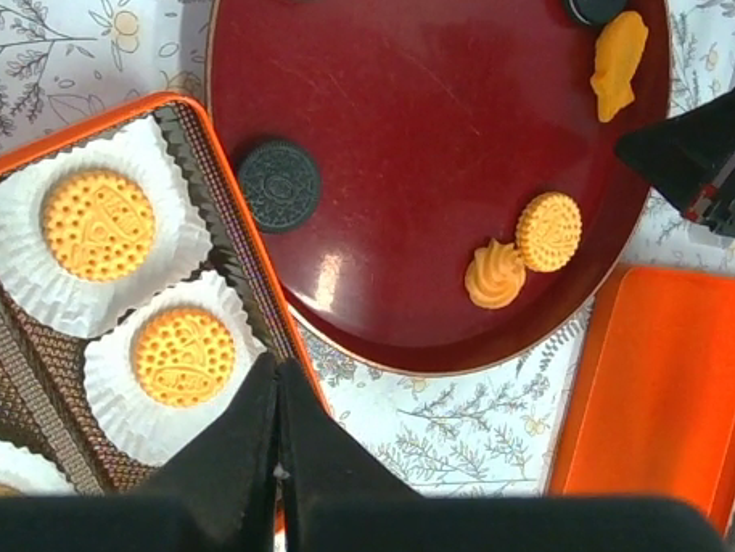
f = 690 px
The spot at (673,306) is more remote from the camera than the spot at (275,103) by 19.4 centimeters.
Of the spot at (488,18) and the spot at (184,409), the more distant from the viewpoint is the spot at (488,18).
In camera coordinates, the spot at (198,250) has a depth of 31.0 centimeters.
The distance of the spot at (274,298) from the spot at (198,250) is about 4.2 centimeters.
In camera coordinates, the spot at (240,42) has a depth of 32.2 centimeters.
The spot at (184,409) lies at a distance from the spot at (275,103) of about 15.7 centimeters.
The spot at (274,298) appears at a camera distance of 30.6 centimeters.
